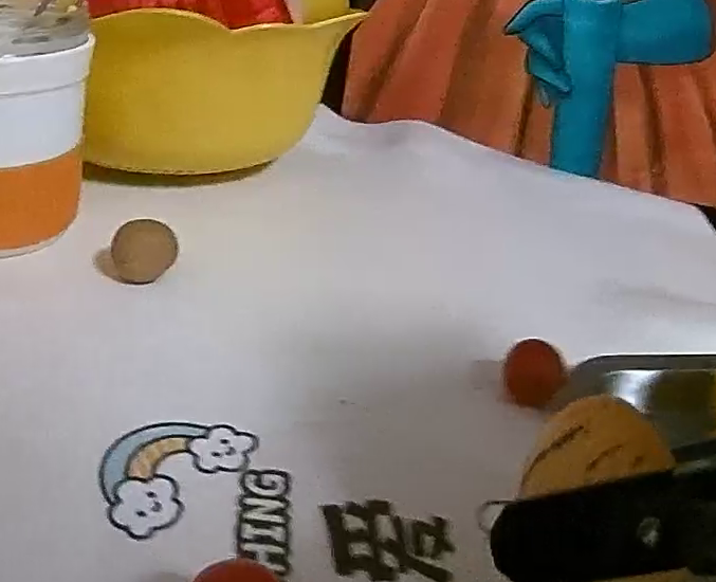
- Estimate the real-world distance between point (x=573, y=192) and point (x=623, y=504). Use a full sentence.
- A string stretched from point (x=573, y=192) to point (x=623, y=504) would measure 44 centimeters.
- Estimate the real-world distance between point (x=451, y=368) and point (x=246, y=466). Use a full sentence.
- A string stretched from point (x=451, y=368) to point (x=246, y=466) would measure 10 centimeters.
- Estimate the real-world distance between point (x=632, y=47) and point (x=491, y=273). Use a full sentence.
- A string stretched from point (x=632, y=47) to point (x=491, y=273) would measure 57 centimeters.
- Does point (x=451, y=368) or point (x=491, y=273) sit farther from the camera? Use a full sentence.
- Of point (x=451, y=368) and point (x=491, y=273), the more remote from the camera is point (x=491, y=273).
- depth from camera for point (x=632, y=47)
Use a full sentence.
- The scene depth at point (x=632, y=47) is 82 centimeters.
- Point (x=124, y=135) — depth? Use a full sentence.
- Looking through the camera, point (x=124, y=135) is about 38 centimeters away.
